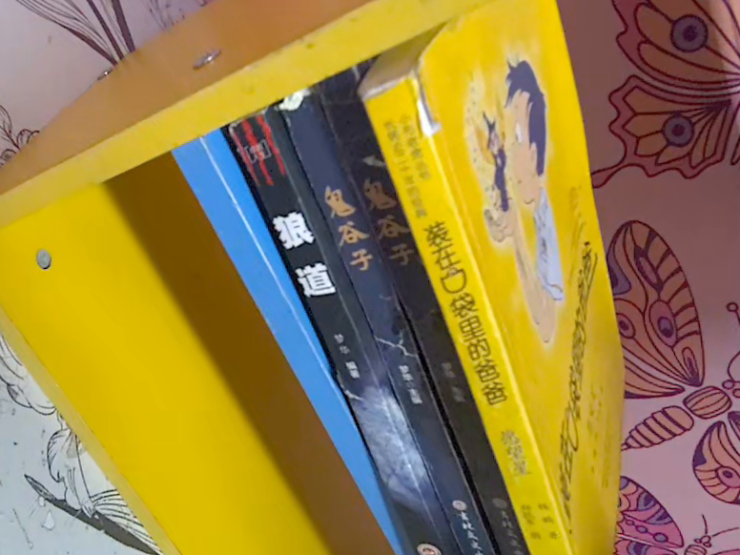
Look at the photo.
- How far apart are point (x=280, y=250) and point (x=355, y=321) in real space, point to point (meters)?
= 0.033
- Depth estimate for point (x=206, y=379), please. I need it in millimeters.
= 381
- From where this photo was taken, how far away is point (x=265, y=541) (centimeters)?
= 40.8
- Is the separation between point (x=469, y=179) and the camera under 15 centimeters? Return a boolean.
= false
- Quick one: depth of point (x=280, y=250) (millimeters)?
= 213
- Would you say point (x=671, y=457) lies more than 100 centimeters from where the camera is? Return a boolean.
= false
